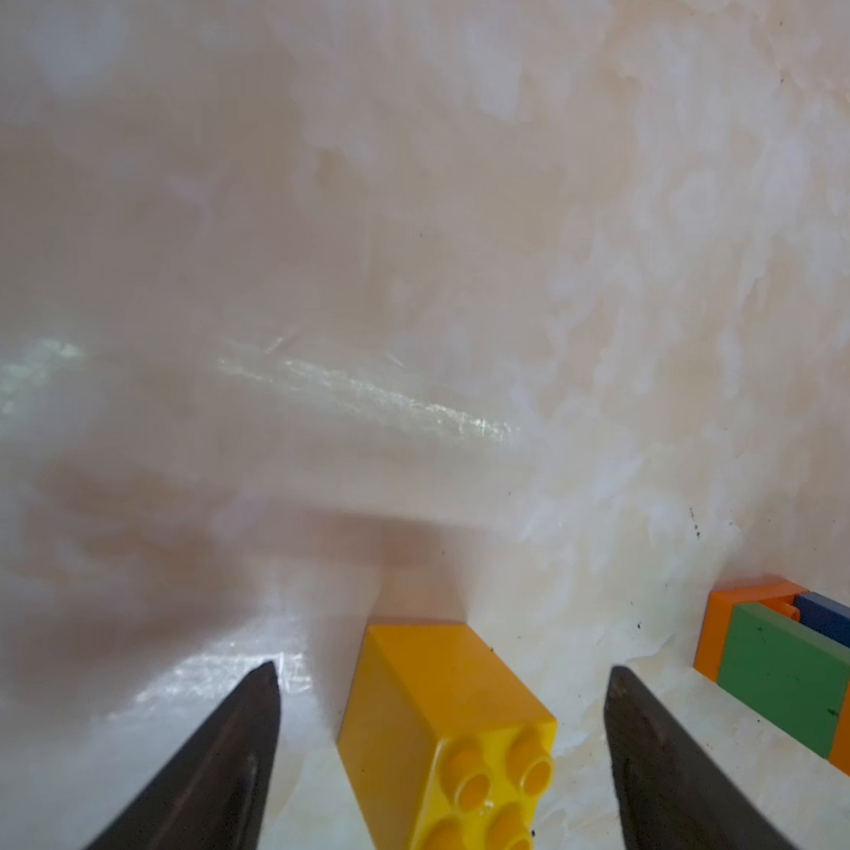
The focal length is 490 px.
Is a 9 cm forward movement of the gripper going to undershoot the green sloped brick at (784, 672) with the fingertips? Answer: no
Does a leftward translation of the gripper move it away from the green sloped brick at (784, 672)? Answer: yes
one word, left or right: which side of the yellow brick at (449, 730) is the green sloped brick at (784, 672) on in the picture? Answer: right
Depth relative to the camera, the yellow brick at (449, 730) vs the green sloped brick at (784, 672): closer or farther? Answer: closer
